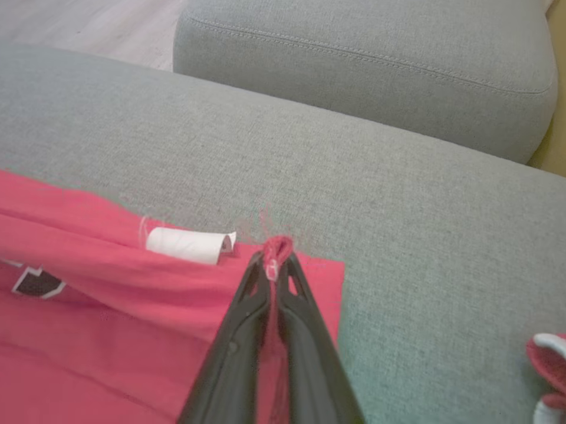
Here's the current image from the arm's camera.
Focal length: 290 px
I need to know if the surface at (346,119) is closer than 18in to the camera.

Yes

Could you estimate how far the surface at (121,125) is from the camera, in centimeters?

23.1cm

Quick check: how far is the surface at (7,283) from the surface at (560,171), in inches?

22.6in

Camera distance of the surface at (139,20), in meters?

1.064m

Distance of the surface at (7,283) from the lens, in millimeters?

146mm

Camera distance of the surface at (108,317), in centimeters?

14.0cm

